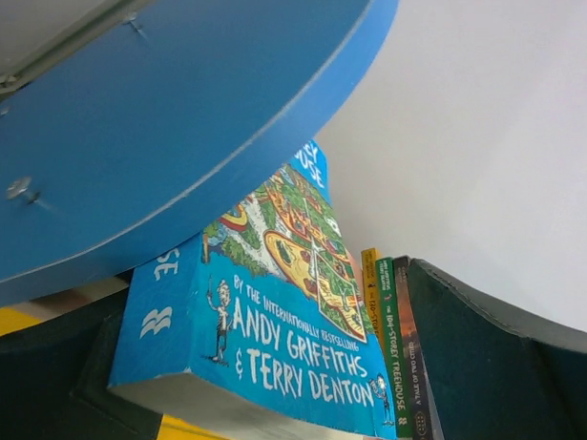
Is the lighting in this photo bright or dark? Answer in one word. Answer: Bright
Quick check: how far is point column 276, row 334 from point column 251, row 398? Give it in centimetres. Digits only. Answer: 2.3
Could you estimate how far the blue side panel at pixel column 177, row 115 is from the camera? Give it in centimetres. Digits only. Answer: 11.6
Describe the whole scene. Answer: Two dark gripper fingers reach in from the lower left and lower right, on either side of a blue illustrated book. A large blue panel with screws in it crosses the upper left, and a few thinner books stand to the right. Behind them is a plain pale wall.
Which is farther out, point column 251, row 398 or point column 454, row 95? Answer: point column 454, row 95
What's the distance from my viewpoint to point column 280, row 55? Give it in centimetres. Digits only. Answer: 10.6
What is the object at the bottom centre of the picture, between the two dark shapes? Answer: A blue paperback book
